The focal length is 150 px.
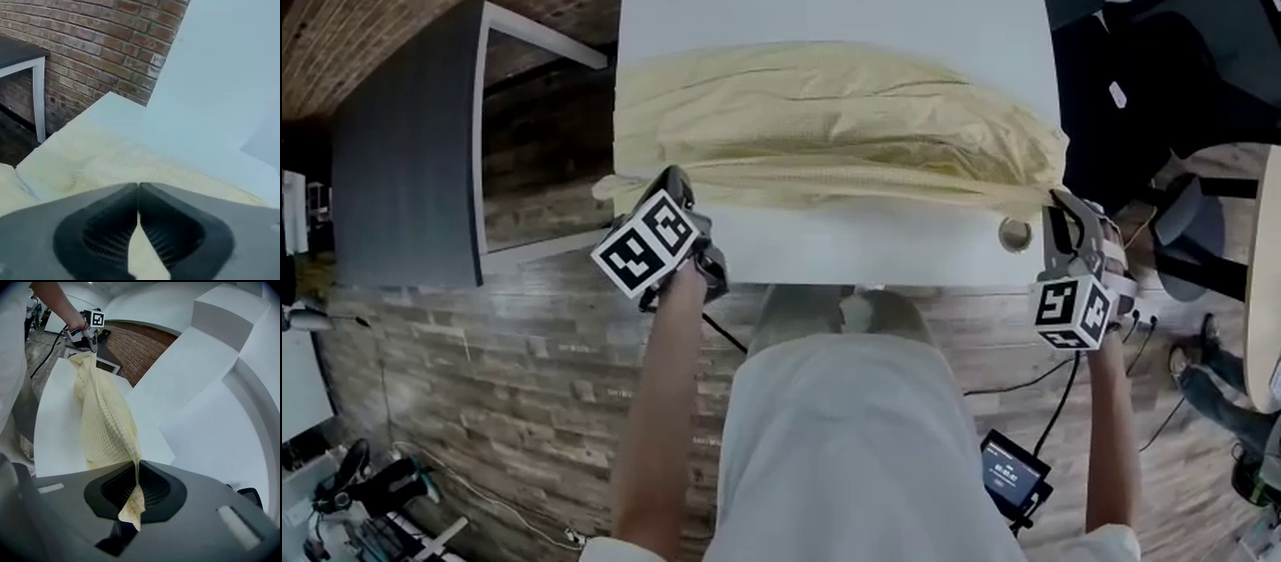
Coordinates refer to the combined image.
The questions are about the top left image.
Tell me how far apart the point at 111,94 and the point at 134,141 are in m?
0.24

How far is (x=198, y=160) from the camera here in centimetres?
40.4

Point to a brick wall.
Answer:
(91, 5)

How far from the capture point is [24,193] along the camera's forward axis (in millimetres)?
191

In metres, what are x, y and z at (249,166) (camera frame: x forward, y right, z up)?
(0.479, 0.407, -0.113)

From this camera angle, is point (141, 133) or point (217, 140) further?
point (217, 140)

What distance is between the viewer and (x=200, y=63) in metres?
0.39

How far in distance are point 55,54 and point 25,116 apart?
695 millimetres

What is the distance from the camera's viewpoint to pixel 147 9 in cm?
45.4

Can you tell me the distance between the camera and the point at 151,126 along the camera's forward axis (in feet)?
1.48

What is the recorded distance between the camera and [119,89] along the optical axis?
71.2 centimetres

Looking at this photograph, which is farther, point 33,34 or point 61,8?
point 33,34

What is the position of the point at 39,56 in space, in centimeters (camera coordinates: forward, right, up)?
(61.3, -55.7, 43.5)

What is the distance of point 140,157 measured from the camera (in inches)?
13.33

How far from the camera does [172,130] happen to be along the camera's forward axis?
0.48m

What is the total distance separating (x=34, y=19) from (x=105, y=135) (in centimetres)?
87.5

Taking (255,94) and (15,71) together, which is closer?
(255,94)

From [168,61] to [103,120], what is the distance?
0.894 feet
